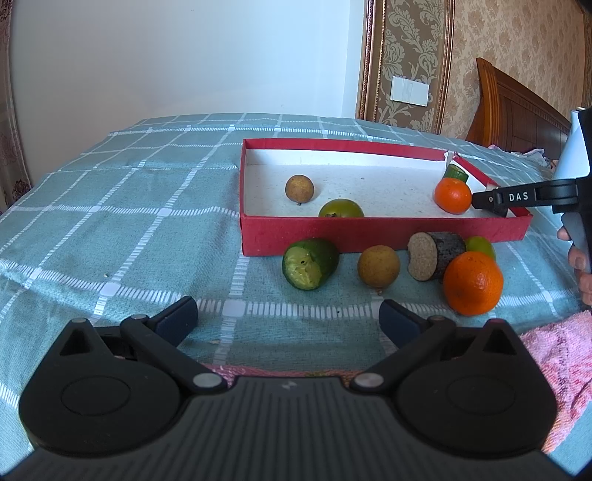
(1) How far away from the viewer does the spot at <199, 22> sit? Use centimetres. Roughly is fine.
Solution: 63 centimetres
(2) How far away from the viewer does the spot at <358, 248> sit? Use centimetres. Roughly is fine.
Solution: 20 centimetres
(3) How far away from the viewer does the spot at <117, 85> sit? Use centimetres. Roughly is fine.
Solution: 66 centimetres
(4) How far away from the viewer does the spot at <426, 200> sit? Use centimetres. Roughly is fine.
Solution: 29 centimetres
